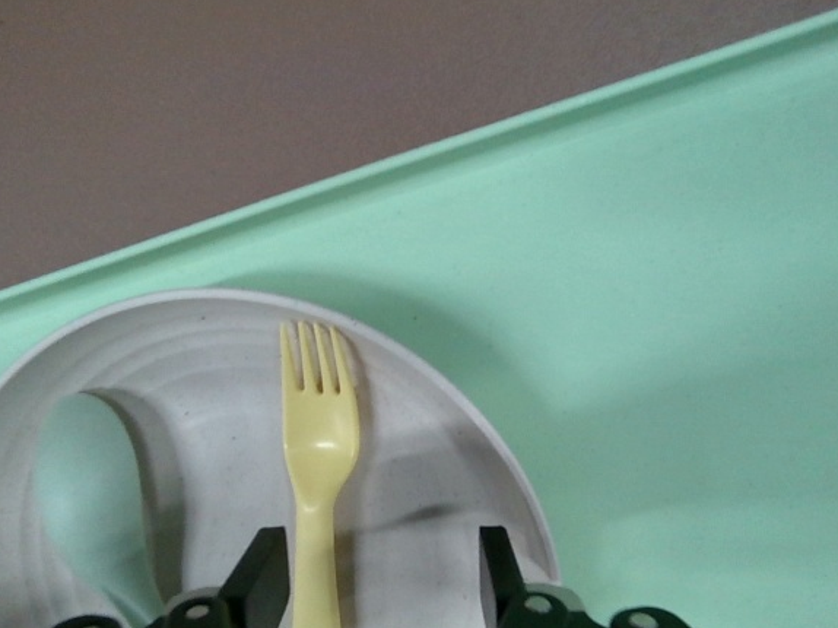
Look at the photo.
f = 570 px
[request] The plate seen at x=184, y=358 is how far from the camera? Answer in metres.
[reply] 0.176 metres
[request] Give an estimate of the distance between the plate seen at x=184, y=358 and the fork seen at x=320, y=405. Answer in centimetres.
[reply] 4.8 centimetres
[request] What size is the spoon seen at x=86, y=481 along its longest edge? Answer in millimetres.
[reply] 64 millimetres
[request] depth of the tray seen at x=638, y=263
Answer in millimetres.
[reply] 168 millimetres
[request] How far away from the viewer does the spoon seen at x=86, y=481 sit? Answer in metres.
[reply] 0.173 metres
